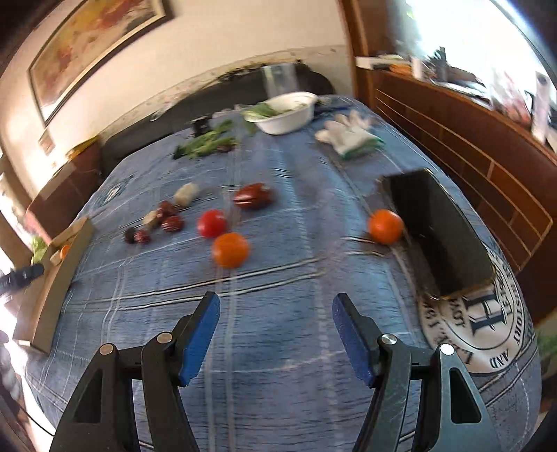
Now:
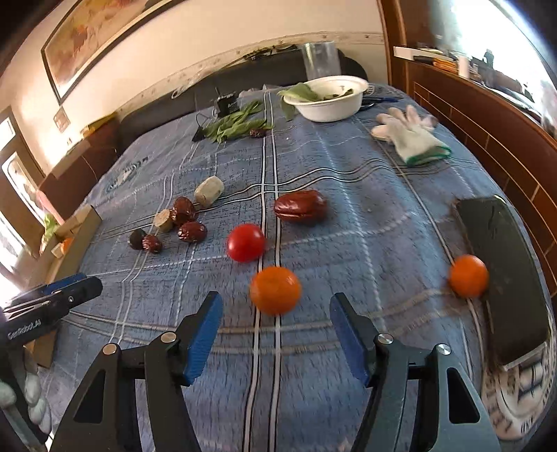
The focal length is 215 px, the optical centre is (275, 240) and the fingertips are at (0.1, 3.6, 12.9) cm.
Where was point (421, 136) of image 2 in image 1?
[356, 134]
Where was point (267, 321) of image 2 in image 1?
[228, 273]
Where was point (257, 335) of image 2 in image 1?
[220, 284]
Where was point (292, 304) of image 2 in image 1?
[244, 259]
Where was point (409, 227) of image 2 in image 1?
[334, 200]
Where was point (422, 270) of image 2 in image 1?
[342, 227]
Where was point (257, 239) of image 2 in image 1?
[219, 219]
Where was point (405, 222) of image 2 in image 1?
[332, 197]
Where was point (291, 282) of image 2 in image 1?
[243, 243]
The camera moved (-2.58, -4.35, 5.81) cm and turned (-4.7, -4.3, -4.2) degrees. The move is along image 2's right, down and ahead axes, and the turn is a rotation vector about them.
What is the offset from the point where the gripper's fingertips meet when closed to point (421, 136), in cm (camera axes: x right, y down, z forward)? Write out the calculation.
Match in image 1: (356, 134)
Lens distortion: too large to triangulate
Estimated depth ≈ 19.7 cm
Right of the camera ≈ 18.1 cm
Down from the camera ≈ -12.8 cm
From the fingertips = (right, down, depth) - fingertips = (18.1, -12.8, 19.7) - (0.1, 3.6, 12.9) = (18.0, -16.4, 6.8) cm
Between the fingers? no
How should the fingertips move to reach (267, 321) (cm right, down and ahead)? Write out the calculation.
Match in image 1: (228, 273)
Lens distortion: small
Without the rotation = (228, 273) rotated by (4.7, 4.3, 4.2) degrees = (243, 252)
Disparity in y = 252 - 321 = -69 px
Pixels from centre = 252 - 240 = 12 px
Depth = (focal length · move down - pixels from centre · move ahead) / disparity = (215 · (-4.35) - 12 · 5.81) / (-69) = (-935.25 - 69.72) / (-69) = -1004.97 / (-69) = 14.6 cm
Right of the camera ≈ -0.5 cm
Down from the camera ≈ 5.8 cm
From the fingertips = (right, down, depth) - fingertips = (-0.5, 5.8, 14.6) - (0.1, 3.6, 12.9) = (-0.6, 2.2, 1.7) cm
Between the fingers? no
